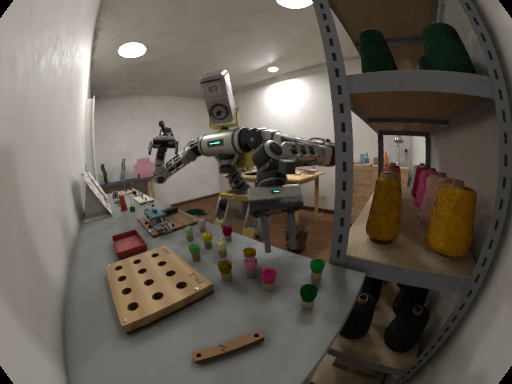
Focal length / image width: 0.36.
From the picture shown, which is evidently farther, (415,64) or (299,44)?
(299,44)

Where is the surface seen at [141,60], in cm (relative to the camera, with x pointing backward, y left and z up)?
(-181.3, 161.5, 185.5)

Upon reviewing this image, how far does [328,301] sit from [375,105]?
1.786 ft

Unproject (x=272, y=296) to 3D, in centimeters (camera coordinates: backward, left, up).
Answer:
(-30.0, -3.0, -18.9)

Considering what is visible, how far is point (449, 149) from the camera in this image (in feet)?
1.534

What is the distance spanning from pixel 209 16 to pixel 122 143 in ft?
9.578

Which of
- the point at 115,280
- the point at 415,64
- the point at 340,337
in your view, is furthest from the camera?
the point at 415,64

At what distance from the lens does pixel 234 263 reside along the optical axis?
41.7 centimetres

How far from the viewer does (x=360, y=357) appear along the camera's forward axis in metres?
0.349

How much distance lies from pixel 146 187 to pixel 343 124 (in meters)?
3.966

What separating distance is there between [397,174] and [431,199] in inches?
5.32

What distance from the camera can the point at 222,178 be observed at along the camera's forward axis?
4837mm

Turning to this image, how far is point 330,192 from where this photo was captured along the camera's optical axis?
9.634 feet

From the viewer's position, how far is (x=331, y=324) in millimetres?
217

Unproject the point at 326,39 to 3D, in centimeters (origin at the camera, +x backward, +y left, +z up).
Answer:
(-27.9, -14.8, 32.0)

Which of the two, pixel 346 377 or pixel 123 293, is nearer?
pixel 123 293

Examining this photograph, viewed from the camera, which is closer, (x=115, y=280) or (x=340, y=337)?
(x=115, y=280)

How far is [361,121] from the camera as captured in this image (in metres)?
2.336

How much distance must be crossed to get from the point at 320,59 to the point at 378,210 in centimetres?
303.5

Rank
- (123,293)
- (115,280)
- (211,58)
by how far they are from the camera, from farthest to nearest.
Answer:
(211,58) → (115,280) → (123,293)

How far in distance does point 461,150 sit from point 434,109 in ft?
0.619

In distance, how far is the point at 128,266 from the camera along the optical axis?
1.127ft

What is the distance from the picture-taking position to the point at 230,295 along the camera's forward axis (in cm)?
30.8
